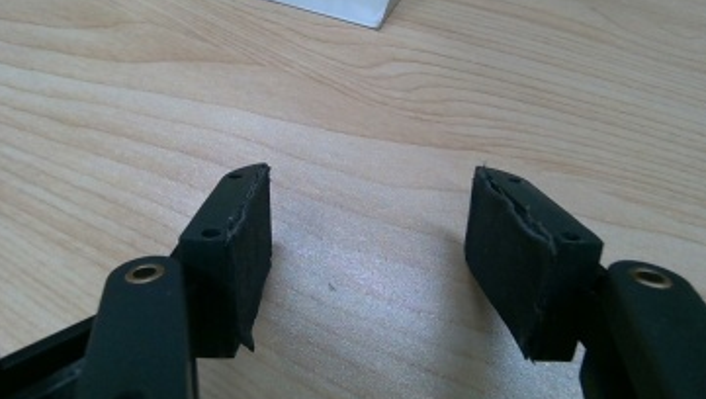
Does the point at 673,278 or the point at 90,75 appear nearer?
the point at 673,278

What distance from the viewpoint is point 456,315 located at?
10.2cm

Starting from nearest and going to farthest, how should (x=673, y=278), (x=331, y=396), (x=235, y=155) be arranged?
(x=673, y=278) → (x=331, y=396) → (x=235, y=155)

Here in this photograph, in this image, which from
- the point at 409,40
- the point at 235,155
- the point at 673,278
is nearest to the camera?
the point at 673,278

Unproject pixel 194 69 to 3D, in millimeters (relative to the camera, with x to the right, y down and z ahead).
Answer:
(-55, -45, 144)

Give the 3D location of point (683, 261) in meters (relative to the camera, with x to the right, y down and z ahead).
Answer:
(0.085, 0.016, 0.113)

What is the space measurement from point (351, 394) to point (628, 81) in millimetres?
141

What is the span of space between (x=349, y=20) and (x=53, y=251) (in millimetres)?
125

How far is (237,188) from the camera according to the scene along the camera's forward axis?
8.3cm

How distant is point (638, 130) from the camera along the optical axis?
13.8 centimetres

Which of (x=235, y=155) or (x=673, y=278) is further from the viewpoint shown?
(x=235, y=155)

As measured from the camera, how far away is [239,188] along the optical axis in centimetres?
8.3

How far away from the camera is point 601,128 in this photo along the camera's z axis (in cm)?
13.8

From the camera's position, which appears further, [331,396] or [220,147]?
[220,147]

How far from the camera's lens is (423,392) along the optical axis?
92 mm

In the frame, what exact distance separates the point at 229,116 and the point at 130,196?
0.039 meters

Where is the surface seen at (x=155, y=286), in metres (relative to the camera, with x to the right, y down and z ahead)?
(-0.029, 0.013, 0.061)

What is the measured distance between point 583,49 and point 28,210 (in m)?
0.190

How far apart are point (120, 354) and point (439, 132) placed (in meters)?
0.107

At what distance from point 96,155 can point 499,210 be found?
11.2 cm

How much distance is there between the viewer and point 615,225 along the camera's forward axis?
0.118 m

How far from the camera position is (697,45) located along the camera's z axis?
0.540ft

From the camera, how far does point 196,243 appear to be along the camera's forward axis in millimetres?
66
